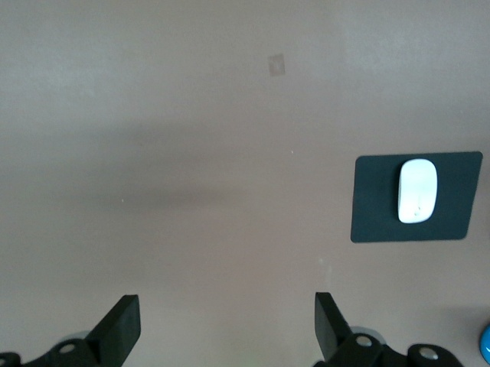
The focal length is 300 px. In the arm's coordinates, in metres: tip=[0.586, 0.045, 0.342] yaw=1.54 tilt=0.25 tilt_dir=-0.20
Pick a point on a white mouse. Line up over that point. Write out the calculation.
White mouse: pixel (417, 189)
Where the gripper would land: (249, 155)
Gap right in the image ≈ 0.273 m
Gap up in the image ≈ -0.053 m
Image right, in the arm's axes = (cos(yaw), sin(yaw)) = (cos(1.54), sin(1.54)) = (0.031, 1.000)
Image up, in the arm's axes = (-sin(yaw), cos(yaw)) = (-1.000, 0.031)
Move = gap right × image right + gap up × image up = 0.273 × (0.031, 1.000) + (-0.053) × (-1.000, 0.031) = (0.061, 0.271) m
Target = tip + move = (0.586, 0.045) + (0.061, 0.271) = (0.647, 0.316) m
Distance to move = √(0.061² + 0.271²) = 0.278 m
Lined up before the move (within 0.02 m)? 0.278 ≥ 0.02, so no
